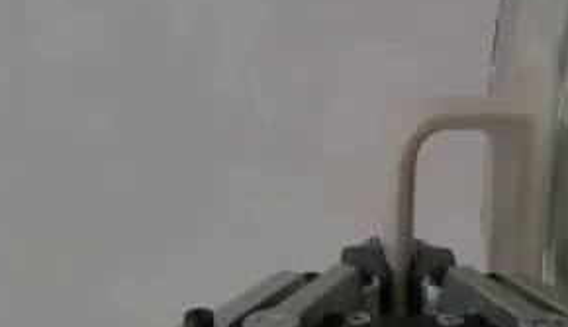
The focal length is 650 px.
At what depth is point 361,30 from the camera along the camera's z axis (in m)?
0.490

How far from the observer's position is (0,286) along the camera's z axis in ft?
1.918

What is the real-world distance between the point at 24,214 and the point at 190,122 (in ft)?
0.535

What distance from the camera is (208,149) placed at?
0.526 metres

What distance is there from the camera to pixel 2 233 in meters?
0.571

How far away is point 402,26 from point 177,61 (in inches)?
6.96

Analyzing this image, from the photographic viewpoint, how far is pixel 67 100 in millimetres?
528

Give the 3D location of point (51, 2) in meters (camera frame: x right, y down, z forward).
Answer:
(-0.178, -0.125, 0.512)

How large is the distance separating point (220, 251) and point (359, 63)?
7.59 inches

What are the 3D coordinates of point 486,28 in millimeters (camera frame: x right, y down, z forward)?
(158, -105, 480)

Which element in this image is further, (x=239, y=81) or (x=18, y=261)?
(x=18, y=261)

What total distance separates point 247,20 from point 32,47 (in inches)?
6.78

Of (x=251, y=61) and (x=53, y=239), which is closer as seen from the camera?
(x=251, y=61)

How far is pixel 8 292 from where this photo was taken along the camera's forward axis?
58.5 centimetres

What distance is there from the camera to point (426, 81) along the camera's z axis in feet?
1.627

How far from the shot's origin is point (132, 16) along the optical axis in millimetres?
503

